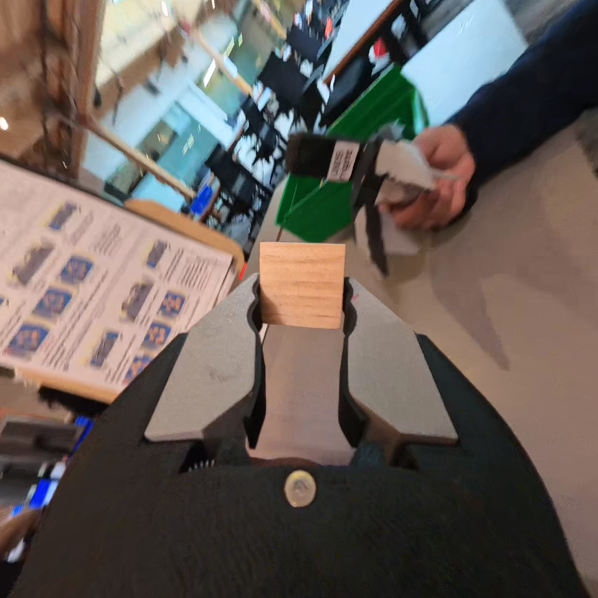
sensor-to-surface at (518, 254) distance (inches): 10.2
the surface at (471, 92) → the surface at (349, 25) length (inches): 80.8
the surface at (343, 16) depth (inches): 91.6
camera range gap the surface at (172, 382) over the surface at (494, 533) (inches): 1.3
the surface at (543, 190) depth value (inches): 10.7
